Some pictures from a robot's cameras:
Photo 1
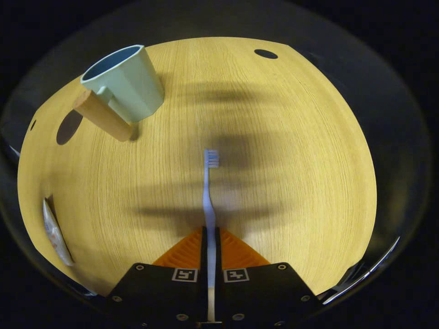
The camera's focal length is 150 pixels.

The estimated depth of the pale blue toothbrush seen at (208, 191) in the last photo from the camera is 147 mm.
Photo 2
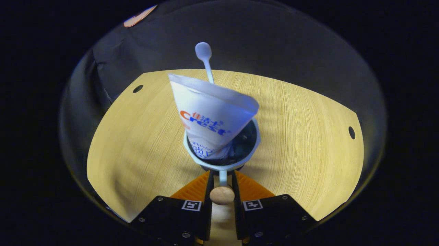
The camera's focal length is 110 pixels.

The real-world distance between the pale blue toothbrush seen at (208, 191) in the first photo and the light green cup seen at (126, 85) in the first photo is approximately 152 mm.
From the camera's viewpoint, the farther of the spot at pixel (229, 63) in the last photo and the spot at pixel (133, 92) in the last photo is the spot at pixel (133, 92) in the last photo.
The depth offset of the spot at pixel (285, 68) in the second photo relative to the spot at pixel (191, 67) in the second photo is -107 mm.
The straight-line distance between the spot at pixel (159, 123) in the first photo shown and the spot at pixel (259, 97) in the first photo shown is 141 mm.
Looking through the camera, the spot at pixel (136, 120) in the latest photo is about 250 mm away.
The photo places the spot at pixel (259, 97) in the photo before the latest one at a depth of 180 mm.
